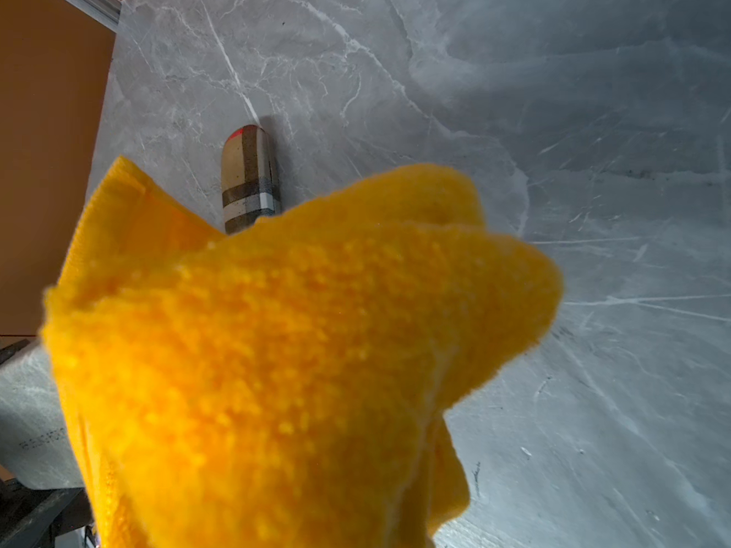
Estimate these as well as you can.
Input: What's the distance to point (627,120) from the camera position, in m?
Output: approx. 0.274 m
Input: What's the distance to point (609,424) from the camera position, in m?
Output: approx. 0.256 m
Input: Can you tell how far point (593,226) is from the camera, in m?
Output: approx. 0.273 m
Input: Along the viewing direction, how far away is point (505,521), in m?
Output: approx. 0.271 m
Input: Calculate the distance from point (625,354) to point (505,521). In m, please.
Output: approx. 0.129 m
Input: Please report the distance between the lens and point (721,420). In m, please.
Output: approx. 0.236 m
Input: Point (724,187) is less than 0.1 m from camera, true? Yes or no?
Output: no
